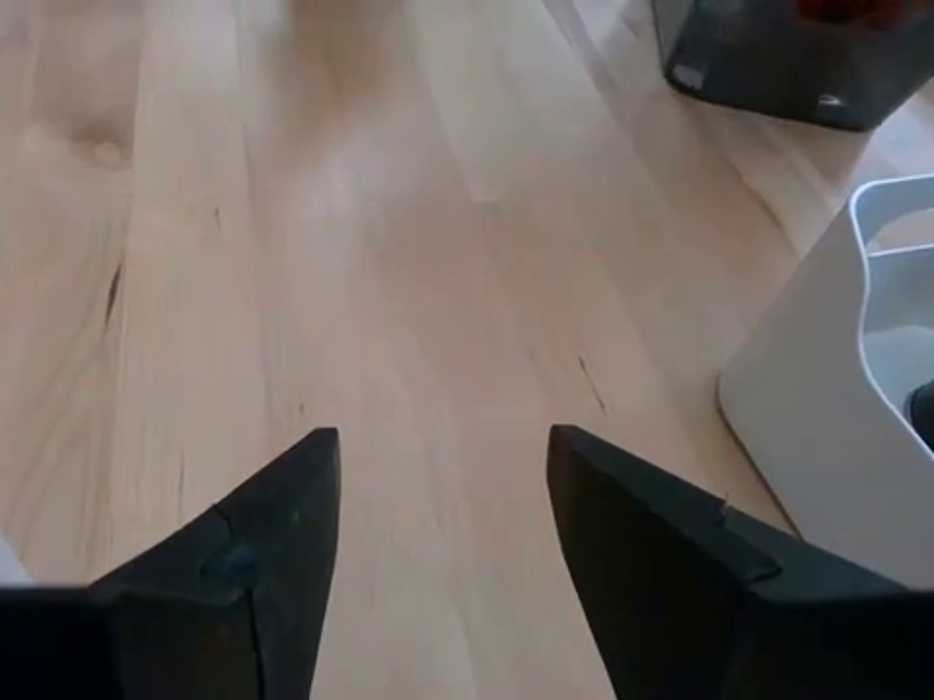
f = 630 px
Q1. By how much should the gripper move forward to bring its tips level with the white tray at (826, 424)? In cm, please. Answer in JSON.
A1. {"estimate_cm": 6.4}

